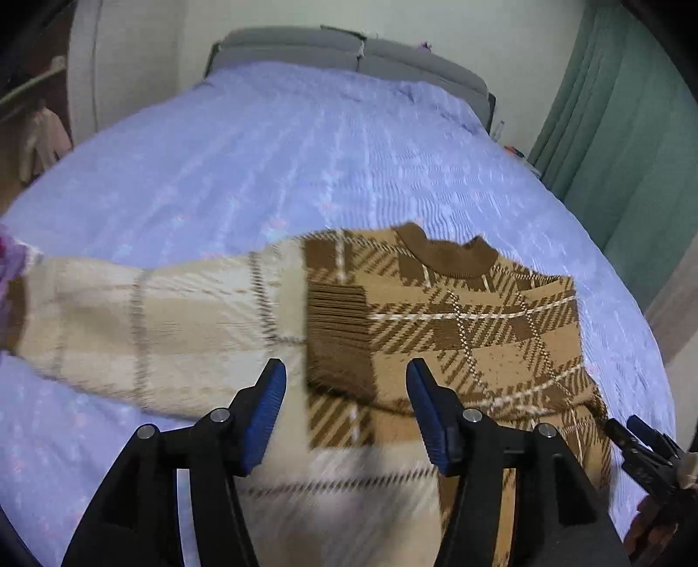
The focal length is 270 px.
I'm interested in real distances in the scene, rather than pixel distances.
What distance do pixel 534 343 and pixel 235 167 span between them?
1.374 ft

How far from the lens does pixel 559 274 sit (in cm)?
33.4

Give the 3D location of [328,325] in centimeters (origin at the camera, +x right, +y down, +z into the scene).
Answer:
(-1.2, 2.0, 18.9)

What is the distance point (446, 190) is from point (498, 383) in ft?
1.050

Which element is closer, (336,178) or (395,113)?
(336,178)

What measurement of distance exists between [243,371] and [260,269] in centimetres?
8.7

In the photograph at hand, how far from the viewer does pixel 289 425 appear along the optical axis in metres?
0.143

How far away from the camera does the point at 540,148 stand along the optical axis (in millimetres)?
1493

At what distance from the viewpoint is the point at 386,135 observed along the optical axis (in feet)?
1.735

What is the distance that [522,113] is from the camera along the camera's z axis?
1.400m

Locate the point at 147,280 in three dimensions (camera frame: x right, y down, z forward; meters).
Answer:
(-0.147, -0.012, 0.161)

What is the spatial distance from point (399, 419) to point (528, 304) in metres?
0.199

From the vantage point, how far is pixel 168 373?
143 mm

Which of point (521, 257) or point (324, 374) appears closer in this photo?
point (324, 374)

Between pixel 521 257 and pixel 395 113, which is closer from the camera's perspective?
pixel 521 257

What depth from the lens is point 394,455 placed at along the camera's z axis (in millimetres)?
145

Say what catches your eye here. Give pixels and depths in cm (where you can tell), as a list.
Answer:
- lilac bedsheet (262, 166): 32.6 cm
- grey headboard (349, 57)
- small plaid sweater (436, 323): 21.1 cm

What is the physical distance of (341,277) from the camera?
218 mm
